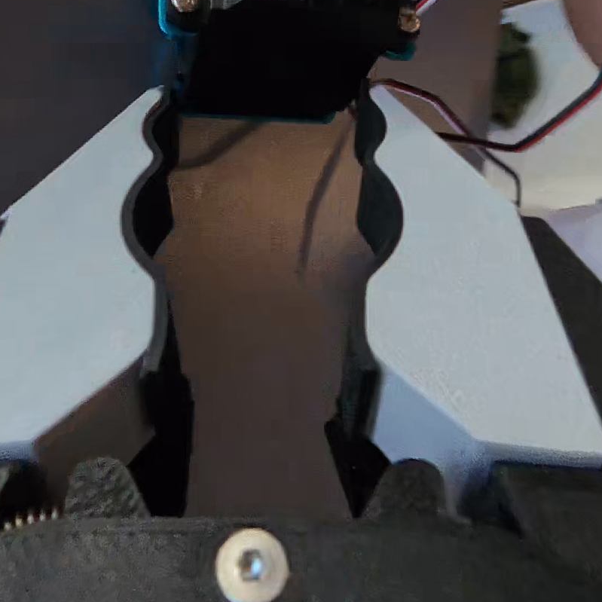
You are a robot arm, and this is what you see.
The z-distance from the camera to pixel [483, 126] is 308 mm.
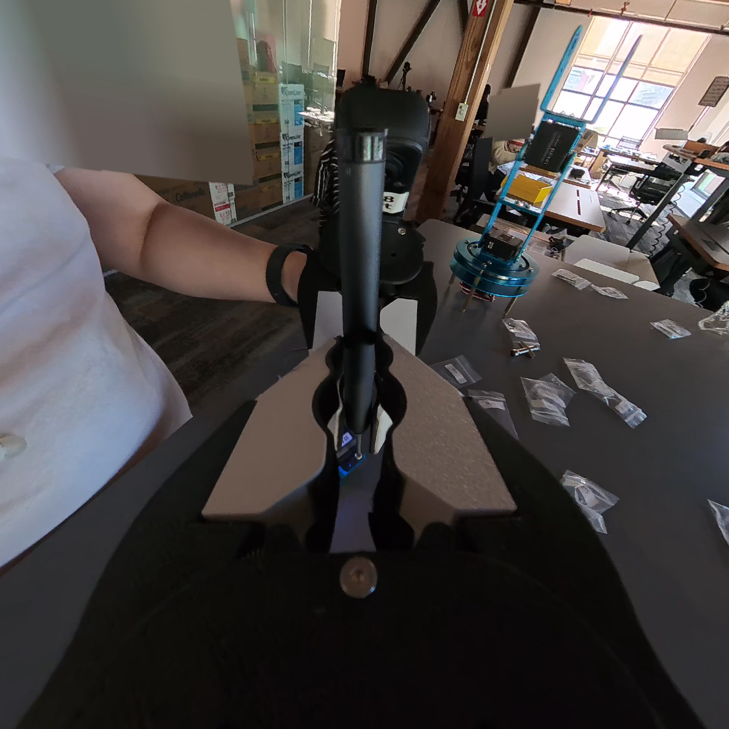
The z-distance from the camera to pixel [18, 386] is 181 mm.
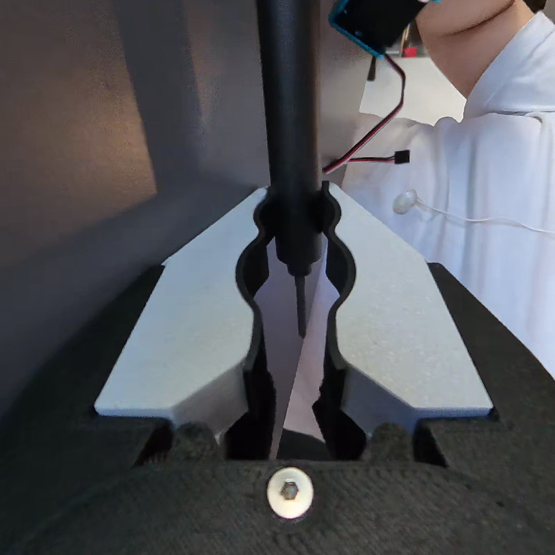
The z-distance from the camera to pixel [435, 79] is 2669 mm.
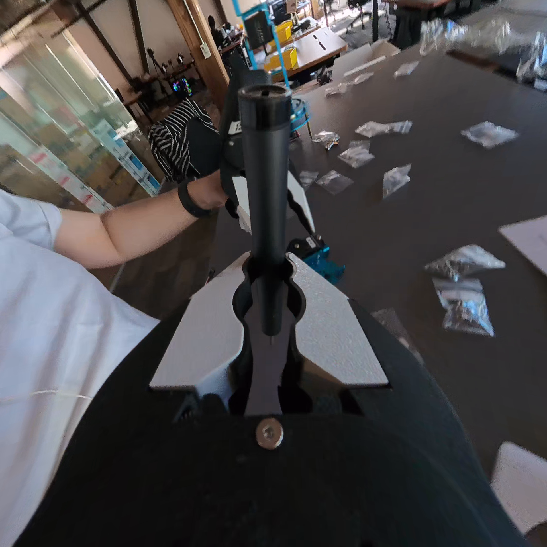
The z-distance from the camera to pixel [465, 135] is 364 mm.
